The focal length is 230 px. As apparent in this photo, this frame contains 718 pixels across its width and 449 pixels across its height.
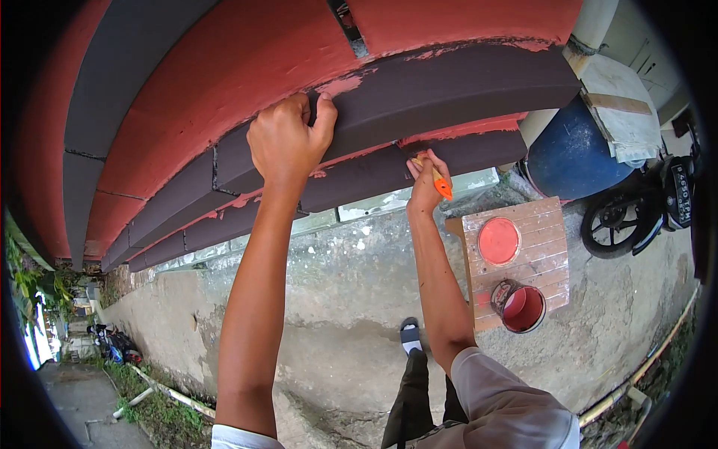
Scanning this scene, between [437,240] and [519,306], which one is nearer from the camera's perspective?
[437,240]

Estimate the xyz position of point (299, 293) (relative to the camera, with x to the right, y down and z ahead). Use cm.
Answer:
(-40.5, 45.6, 147.1)

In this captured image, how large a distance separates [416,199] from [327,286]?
1.108 m

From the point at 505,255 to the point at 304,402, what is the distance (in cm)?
163.1

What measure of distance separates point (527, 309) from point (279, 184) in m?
0.858

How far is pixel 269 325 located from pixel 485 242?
2.483 feet

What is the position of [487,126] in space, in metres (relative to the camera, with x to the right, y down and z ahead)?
(0.307, -0.238, 0.451)

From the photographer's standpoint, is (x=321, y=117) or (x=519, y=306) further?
(x=519, y=306)

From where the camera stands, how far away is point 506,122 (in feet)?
1.421

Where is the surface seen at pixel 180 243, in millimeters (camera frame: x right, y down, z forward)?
(-773, 75, 771)

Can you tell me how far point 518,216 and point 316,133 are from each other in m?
0.789

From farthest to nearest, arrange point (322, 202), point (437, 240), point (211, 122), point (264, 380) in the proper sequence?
point (322, 202), point (437, 240), point (211, 122), point (264, 380)

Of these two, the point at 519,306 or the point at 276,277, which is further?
the point at 519,306

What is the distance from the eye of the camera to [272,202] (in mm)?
255

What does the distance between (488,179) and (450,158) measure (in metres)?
0.297

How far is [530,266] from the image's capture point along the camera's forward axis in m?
0.689

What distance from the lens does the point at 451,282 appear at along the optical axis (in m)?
0.376

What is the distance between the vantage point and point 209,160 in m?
0.342

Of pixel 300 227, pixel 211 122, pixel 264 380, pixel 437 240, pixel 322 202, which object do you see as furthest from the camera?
pixel 300 227

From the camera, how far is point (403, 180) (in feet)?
1.703

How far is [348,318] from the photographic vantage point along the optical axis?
1355 mm

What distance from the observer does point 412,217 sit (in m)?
0.433

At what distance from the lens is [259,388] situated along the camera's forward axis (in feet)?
0.617
